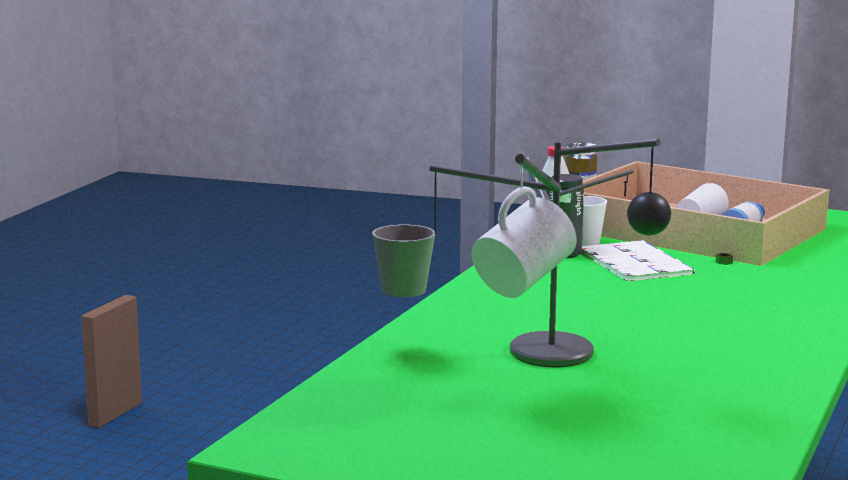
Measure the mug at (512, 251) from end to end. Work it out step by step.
Physical size ≈ 13.7 cm
Opposite edges: (483, 281), (557, 206)
Size in pixels = sqrt((557 - 483)^2 + (281 - 206)^2) = 105 px
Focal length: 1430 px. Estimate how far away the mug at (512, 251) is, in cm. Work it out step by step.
Distance from the camera = focal length * physical size / size in pixels = 1430 * 13.7 / 105 = 186.6 cm
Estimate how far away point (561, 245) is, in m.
1.831
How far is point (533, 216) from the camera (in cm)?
182.6
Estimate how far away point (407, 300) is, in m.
4.379
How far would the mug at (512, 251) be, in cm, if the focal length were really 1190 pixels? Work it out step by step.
Distance from the camera = focal length * physical size / size in pixels = 1190 * 13.7 / 105 = 155.3 cm
